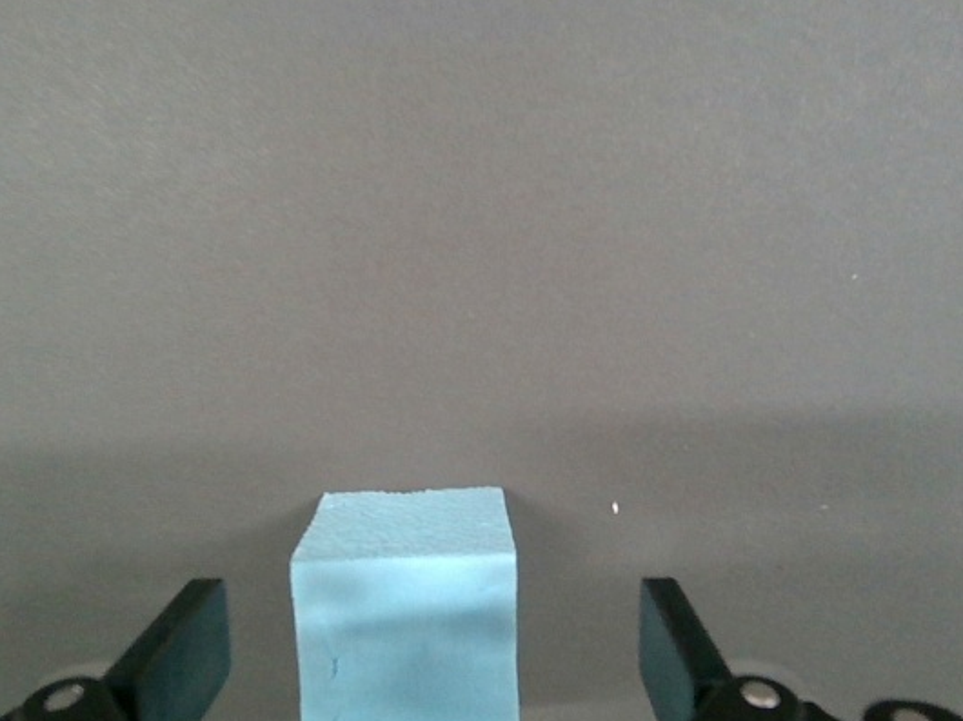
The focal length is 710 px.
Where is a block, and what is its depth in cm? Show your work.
Location: (402, 578)
Endpoints: (298, 641), (515, 629)
Apparent span = √((515 − 298)² + (641 − 629)²) = 217 px
Real span ≈ 5.5 cm
Distance = focal length × real span / apparent span = 710 × 5.5 / 217 = 18.0 cm
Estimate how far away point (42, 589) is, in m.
0.235
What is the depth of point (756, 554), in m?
0.250
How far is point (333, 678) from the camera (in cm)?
17.7
